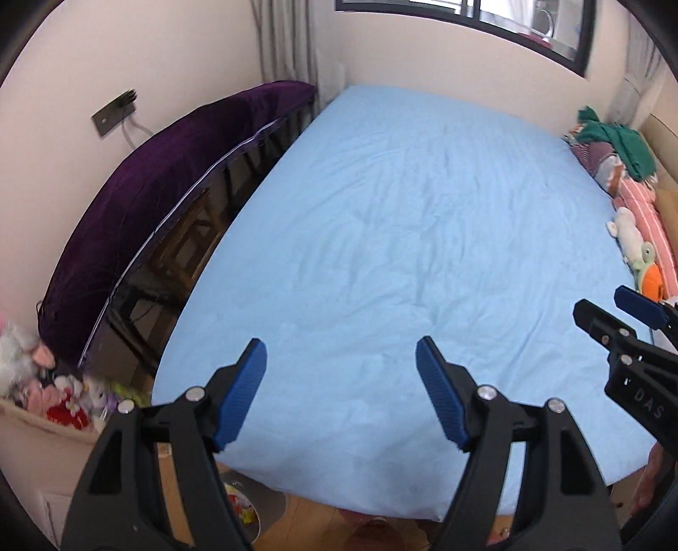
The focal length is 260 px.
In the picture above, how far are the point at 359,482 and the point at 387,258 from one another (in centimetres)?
42.1

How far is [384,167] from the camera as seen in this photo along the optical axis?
699mm

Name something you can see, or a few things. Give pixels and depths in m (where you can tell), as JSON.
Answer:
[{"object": "pink slipper", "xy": [372, 525]}, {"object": "light blue sheet", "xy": [424, 232], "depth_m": 0.559}, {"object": "purple-draped rack", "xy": [160, 182], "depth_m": 0.533}, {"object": "grey trash bin", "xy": [272, 507]}]

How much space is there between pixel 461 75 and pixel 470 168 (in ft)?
2.832

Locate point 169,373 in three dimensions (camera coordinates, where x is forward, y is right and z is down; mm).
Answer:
(401, -334, 191)

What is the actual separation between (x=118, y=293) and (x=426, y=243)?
0.727 m

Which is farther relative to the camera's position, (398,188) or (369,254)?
(398,188)

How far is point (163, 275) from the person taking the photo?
2.852 ft

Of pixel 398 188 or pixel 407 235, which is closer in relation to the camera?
pixel 407 235

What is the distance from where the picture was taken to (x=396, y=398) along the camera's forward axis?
37.7 cm

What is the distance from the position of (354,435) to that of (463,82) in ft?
5.354

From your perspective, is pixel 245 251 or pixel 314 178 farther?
pixel 314 178

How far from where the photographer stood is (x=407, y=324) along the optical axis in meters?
0.446

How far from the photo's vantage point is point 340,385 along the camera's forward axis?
39.2cm

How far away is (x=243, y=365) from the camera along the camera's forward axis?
9.1 centimetres

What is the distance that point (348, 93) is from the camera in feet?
3.638

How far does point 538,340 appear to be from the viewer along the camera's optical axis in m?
0.403

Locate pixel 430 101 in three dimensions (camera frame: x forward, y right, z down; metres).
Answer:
(1.047, 0.457, -0.884)
